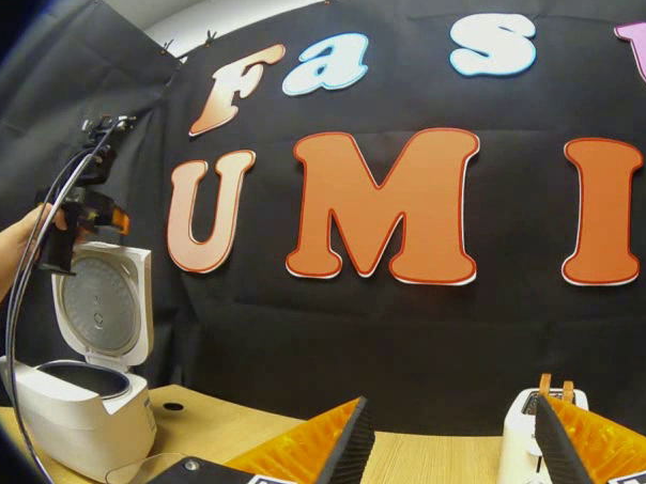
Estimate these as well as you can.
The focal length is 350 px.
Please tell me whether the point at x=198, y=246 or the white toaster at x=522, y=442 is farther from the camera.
The point at x=198, y=246
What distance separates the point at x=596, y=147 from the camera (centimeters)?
44.4 centimeters
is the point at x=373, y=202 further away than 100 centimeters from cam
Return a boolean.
False
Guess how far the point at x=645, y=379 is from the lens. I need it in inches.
14.9 inches
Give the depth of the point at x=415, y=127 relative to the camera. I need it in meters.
0.605 meters
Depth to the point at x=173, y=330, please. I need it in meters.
0.905 meters
